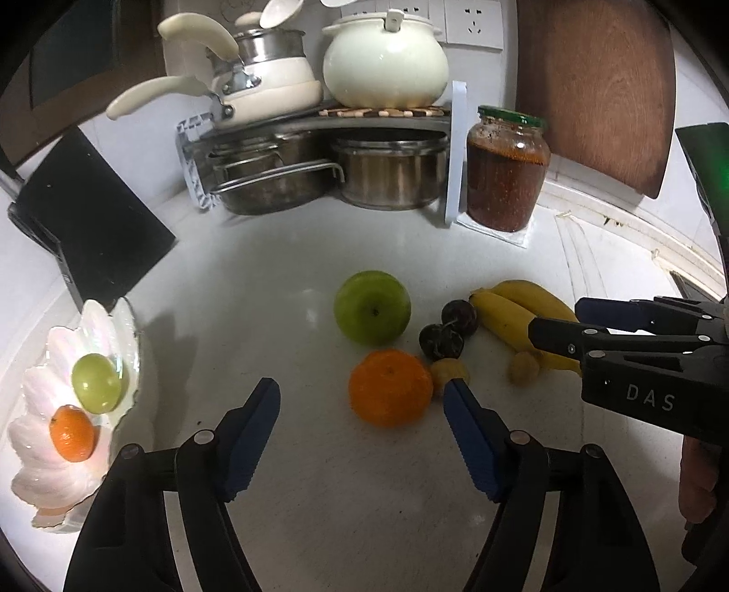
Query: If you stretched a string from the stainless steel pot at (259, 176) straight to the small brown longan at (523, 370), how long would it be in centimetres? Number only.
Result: 33.3
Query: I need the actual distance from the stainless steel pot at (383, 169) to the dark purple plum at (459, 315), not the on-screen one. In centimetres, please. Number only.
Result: 20.7
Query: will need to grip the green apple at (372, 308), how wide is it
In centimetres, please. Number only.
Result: 4.8
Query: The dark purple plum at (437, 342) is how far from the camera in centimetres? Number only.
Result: 16.8
